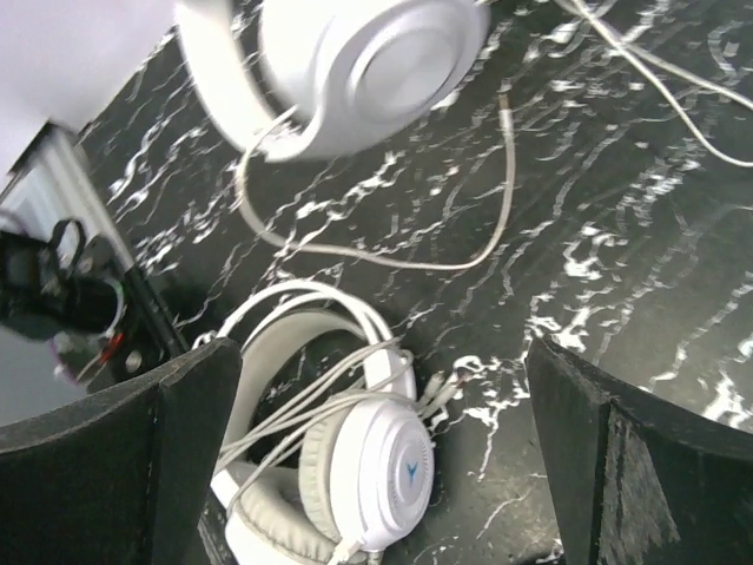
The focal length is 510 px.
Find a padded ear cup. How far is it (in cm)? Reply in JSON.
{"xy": [321, 435], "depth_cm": 32.6}
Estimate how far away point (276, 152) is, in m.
0.233
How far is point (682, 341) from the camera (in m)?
0.338
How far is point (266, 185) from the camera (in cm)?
51.5
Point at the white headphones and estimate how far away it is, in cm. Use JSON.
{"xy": [367, 59], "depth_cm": 17.5}
